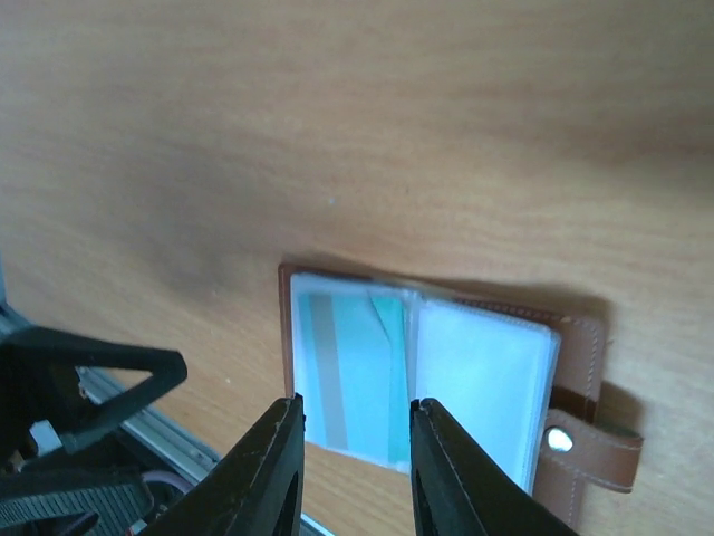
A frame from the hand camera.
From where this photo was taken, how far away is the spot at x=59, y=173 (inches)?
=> 14.7
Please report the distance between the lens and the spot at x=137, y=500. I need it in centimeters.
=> 14.7
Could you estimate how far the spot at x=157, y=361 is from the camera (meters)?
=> 0.213
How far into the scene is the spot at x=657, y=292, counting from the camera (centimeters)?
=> 14.8
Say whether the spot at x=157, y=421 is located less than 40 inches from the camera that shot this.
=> Yep.
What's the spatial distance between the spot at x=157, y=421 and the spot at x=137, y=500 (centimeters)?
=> 24.1
